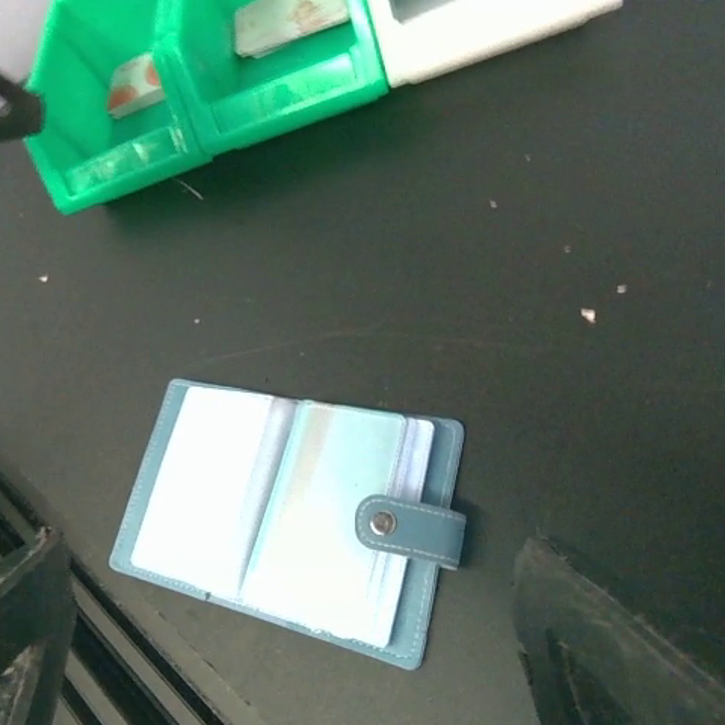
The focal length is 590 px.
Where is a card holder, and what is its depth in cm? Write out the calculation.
Position in the image: (230, 542)
Edges: (263, 619), (335, 407)
Apparent span = sqrt((335 - 263)^2 + (619 - 407)^2) = 224 px
True span: about 10.0 cm
Distance from the camera = focal length * true span / apparent span = 590 * 10.0 / 224 = 26.3 cm
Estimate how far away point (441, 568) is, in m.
0.241
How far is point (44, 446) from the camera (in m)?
0.369
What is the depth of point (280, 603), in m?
0.255
